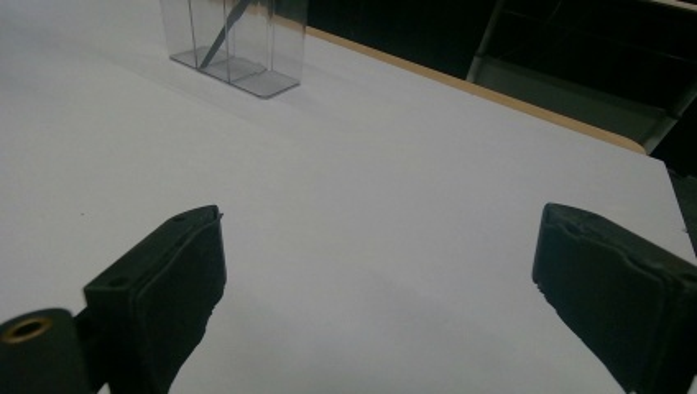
The z-distance from the camera to the surface at 489,186 is 27.4 cm.
Judging by eye, the surface at 207,271 is 8.1 cm from the camera.
The picture puts the surface at 669,117 at a depth of 136.6 cm.
Checking the surface at 396,87 against the surface at 686,146, the one with less depth is the surface at 396,87.
The surface at 249,342 sits 15.1 cm from the camera.
